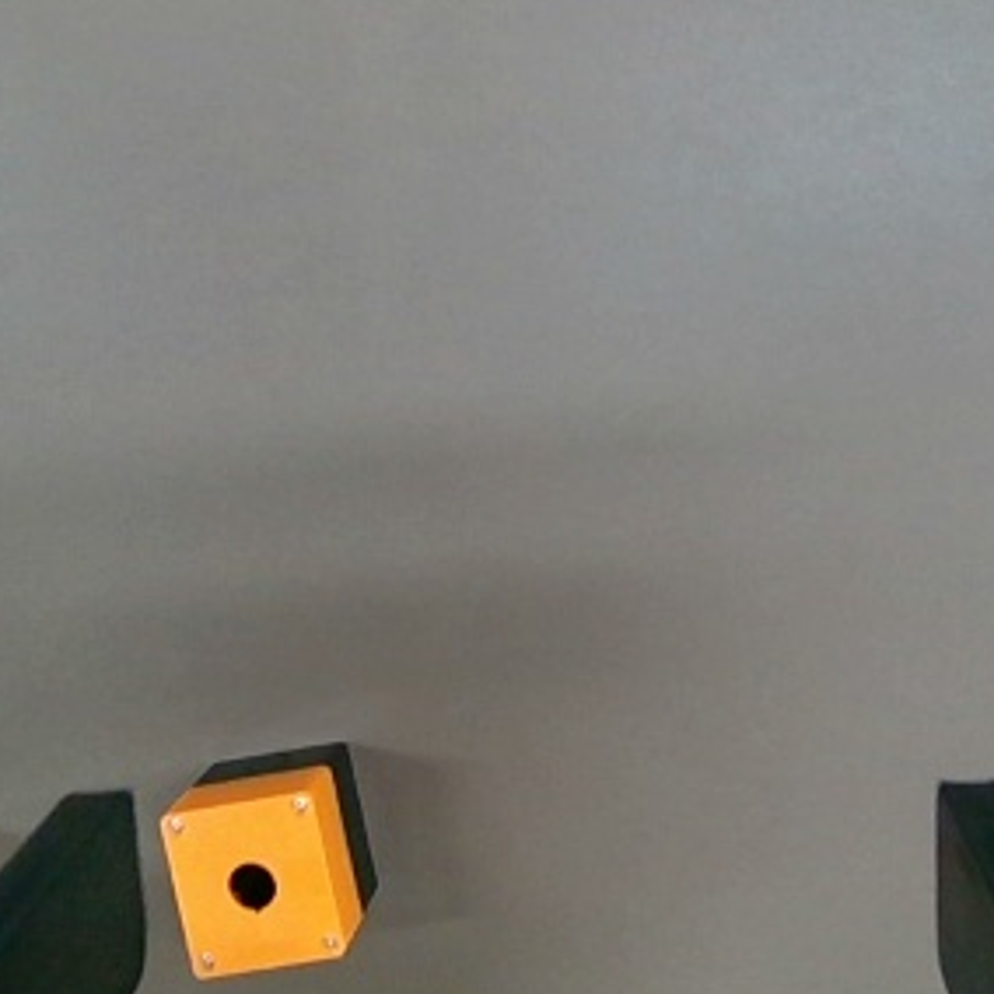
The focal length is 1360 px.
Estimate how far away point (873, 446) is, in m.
0.63
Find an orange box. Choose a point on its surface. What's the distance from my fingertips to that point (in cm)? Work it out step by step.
Where the fingertips would meet: at (539, 810), depth: about 16.4 cm
Orange box: at (271, 862), depth: about 60.2 cm
Forward = object depth - fingertip depth = 60.2 - 16.4 = 43.8 cm
Right of the fingertips: about -14.9 cm
Down from the fingertips: about 18.4 cm
Distance = sqrt(forward^2 + right^2 + down^2) = sqrt(43.8^2 + (-14.9)^2 + 18.4^2) = 49.8 cm
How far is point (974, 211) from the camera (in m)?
0.62
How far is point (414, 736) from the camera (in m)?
0.66
